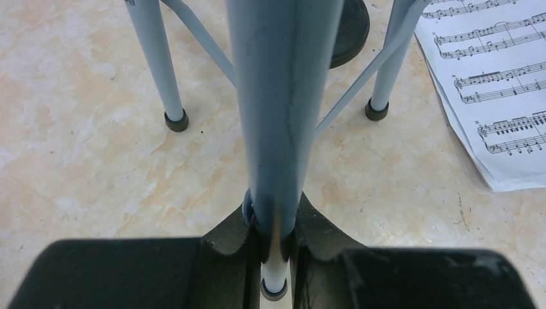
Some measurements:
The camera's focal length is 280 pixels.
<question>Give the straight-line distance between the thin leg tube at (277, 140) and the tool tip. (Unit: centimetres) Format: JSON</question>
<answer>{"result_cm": 9.9}</answer>
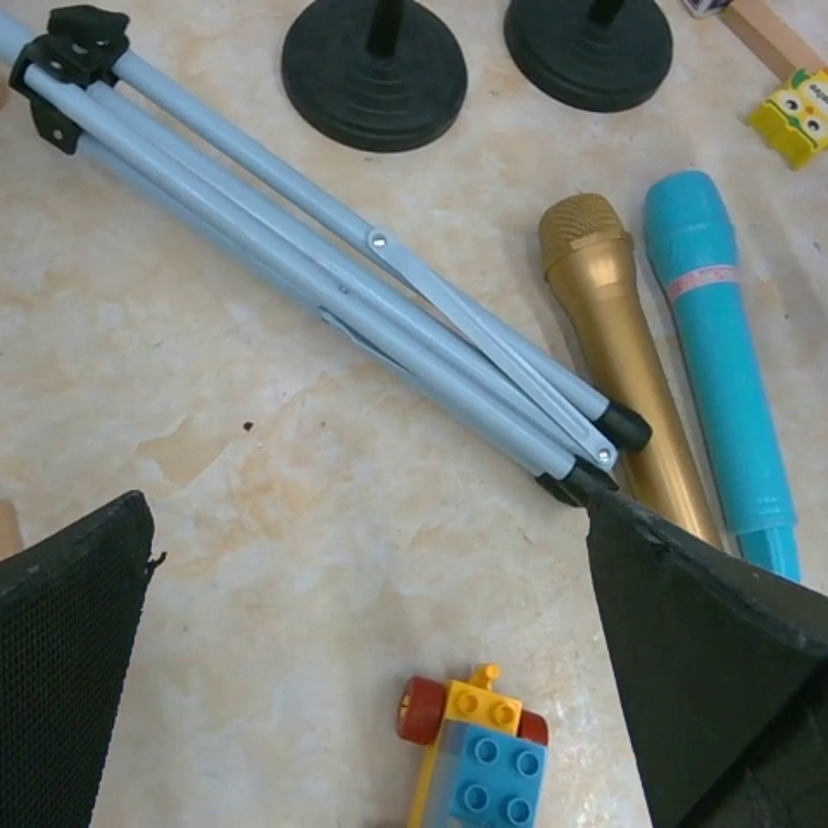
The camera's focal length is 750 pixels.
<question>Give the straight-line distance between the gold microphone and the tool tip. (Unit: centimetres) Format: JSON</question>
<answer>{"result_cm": 28.1}</answer>
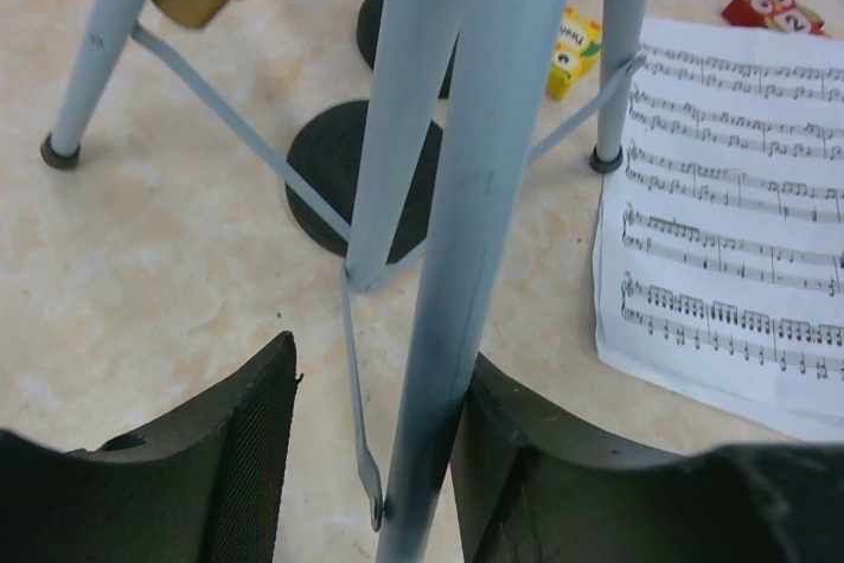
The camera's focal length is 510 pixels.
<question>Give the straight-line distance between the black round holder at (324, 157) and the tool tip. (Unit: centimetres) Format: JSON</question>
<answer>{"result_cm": 18.5}</answer>
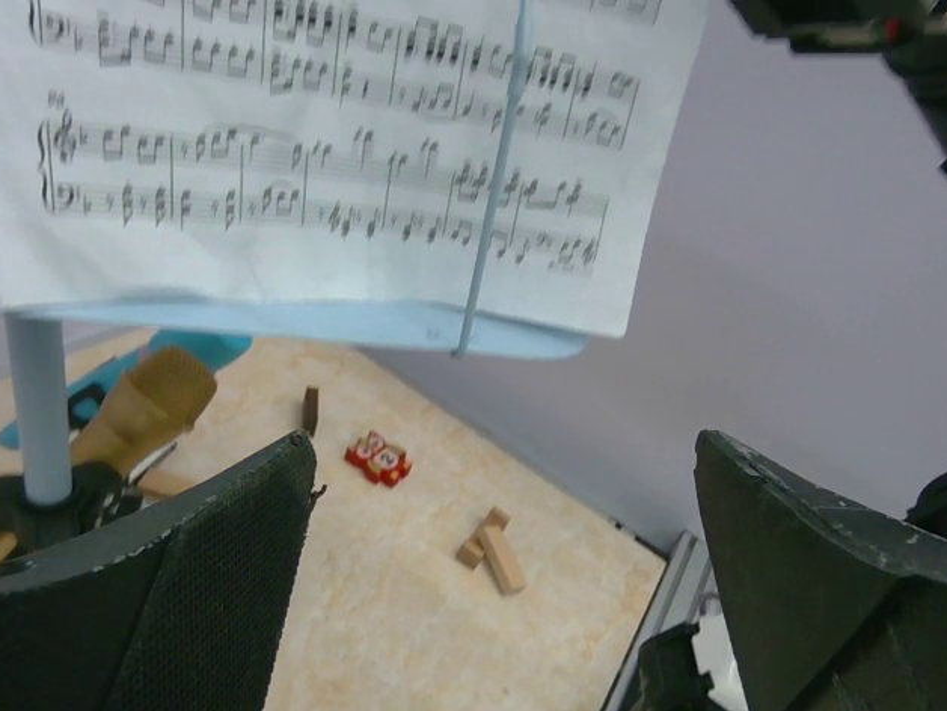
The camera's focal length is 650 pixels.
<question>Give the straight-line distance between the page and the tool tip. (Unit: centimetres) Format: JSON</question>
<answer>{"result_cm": 12.1}</answer>
